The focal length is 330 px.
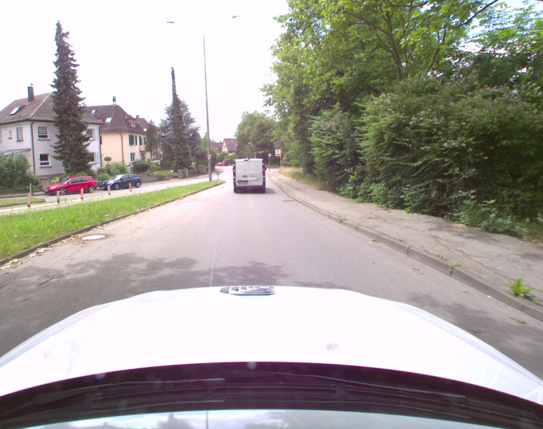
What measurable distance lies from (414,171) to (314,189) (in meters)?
8.92

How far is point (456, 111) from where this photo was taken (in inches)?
316

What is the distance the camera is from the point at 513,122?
7.39 meters

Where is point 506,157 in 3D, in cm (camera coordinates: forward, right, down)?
(864, 574, -143)

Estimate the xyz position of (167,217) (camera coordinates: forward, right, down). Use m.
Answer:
(9.66, -3.06, 0.07)

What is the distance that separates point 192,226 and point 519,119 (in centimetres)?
742

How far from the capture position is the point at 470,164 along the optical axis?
320 inches

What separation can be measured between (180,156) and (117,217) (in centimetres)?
4354

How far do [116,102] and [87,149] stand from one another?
19.6 m

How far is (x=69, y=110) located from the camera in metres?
31.8

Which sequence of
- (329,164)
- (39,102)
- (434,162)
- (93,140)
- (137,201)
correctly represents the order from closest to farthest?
(434,162), (137,201), (329,164), (39,102), (93,140)

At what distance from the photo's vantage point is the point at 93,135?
122ft

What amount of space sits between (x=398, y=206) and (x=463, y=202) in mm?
2399

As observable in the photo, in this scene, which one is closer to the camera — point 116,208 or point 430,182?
point 430,182

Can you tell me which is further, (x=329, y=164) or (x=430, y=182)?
(x=329, y=164)

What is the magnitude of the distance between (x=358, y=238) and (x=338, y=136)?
29.0 feet

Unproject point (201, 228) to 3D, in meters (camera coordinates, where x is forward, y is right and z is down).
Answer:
(7.93, -1.69, 0.30)

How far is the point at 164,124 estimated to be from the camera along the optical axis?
61.2m

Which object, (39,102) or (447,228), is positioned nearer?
(447,228)

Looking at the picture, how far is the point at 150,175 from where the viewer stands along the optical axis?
43.6 meters

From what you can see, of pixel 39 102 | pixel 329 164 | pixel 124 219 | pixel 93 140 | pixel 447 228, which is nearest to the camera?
pixel 447 228

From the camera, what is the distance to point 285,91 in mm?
22828

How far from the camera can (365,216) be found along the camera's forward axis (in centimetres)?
878
